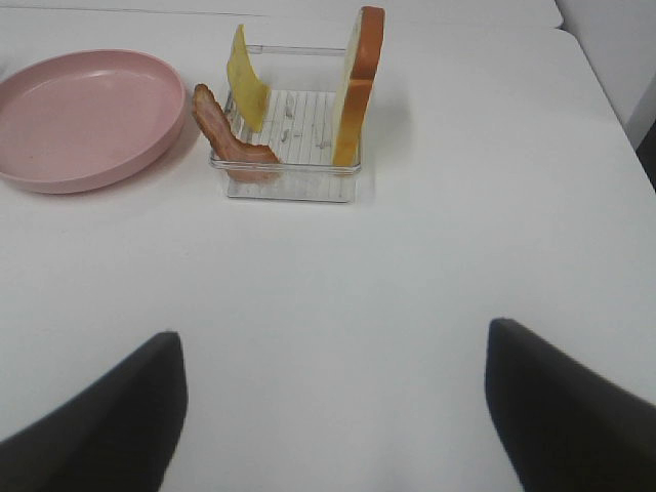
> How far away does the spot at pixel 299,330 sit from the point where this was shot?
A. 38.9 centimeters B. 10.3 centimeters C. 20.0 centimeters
A. 38.9 centimeters
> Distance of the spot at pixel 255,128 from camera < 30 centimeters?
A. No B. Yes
A. No
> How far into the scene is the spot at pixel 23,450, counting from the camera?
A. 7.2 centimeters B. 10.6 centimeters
A. 7.2 centimeters
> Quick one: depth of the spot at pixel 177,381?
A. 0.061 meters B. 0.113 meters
B. 0.113 meters
